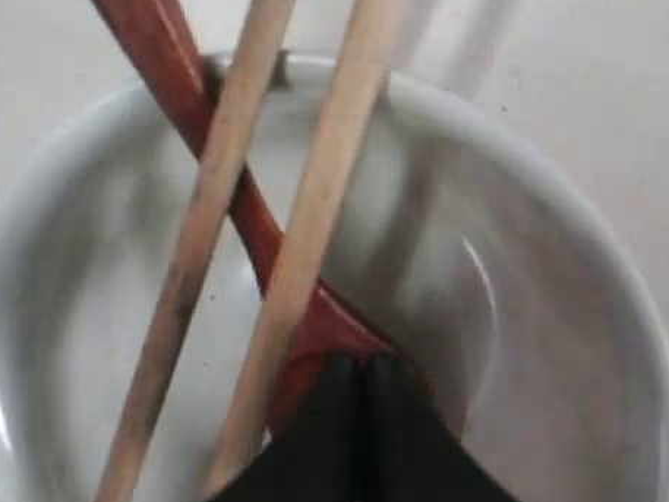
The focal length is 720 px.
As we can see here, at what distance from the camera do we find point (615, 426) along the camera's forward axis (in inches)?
5.06

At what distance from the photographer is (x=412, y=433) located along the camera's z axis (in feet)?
0.294

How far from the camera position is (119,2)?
111 millimetres

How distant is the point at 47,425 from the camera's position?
153 mm

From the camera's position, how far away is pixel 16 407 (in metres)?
0.147

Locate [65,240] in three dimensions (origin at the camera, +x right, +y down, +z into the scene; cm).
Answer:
(-5.3, -0.2, 14.4)

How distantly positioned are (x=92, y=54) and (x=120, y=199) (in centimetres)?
4.6

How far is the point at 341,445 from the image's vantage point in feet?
0.287

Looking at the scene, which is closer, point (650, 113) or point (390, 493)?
point (390, 493)

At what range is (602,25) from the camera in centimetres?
14.6

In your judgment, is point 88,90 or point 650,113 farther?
point 88,90

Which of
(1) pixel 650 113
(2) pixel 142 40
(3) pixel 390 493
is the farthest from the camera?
(1) pixel 650 113

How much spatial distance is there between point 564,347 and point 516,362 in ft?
0.059

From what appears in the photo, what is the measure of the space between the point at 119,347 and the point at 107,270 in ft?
0.063

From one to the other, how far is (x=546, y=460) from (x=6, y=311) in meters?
0.110

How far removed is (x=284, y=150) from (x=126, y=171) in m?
0.039

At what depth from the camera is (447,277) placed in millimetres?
167

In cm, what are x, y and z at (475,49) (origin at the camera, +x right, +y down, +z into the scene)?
(3.0, -4.3, 15.3)

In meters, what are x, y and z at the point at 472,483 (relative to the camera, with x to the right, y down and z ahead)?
(0.015, 0.025, 0.079)

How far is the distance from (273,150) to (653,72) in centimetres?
8.3

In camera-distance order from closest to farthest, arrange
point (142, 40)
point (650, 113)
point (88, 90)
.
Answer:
point (142, 40) → point (650, 113) → point (88, 90)

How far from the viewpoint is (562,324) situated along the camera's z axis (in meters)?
0.144
